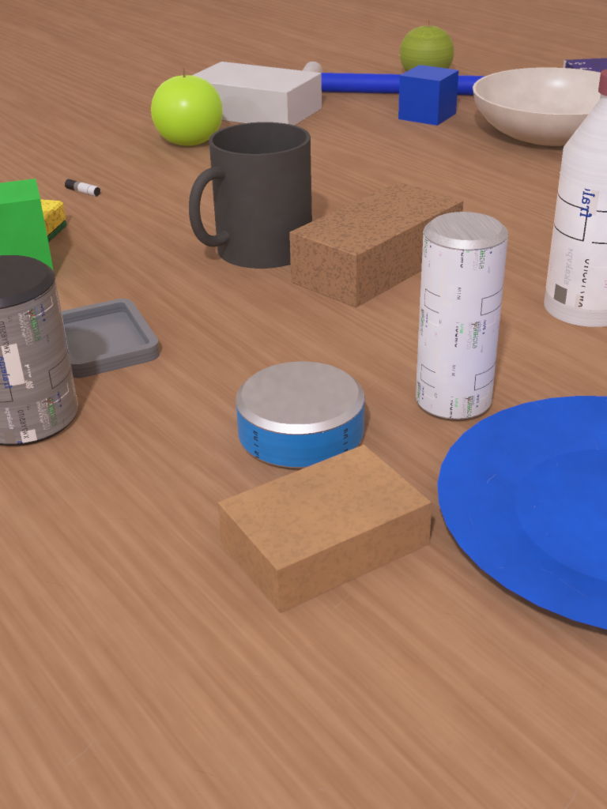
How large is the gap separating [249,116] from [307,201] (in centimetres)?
39.5

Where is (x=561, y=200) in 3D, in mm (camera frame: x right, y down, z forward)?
(197, -156, 750)

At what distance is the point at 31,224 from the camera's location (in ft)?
2.77

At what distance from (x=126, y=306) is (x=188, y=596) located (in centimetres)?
33.4

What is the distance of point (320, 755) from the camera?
452 millimetres

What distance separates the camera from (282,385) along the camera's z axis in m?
0.65

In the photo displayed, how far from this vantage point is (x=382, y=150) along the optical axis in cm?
113.7

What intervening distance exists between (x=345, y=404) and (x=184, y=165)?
572mm

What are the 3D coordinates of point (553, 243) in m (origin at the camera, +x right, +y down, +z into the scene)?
(0.197, -0.127, 0.775)

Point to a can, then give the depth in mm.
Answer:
(299, 414), 624 mm

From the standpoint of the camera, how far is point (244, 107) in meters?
1.22

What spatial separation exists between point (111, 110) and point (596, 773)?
3.557ft

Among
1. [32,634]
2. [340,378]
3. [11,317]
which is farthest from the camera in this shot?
[340,378]

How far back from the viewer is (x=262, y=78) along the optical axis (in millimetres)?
1233

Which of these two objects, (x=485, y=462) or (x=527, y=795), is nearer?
(x=527, y=795)

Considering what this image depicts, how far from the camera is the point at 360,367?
73.6 centimetres

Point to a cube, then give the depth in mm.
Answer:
[427, 95], 1194 mm

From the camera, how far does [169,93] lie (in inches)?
43.95

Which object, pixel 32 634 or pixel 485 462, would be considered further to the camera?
pixel 485 462
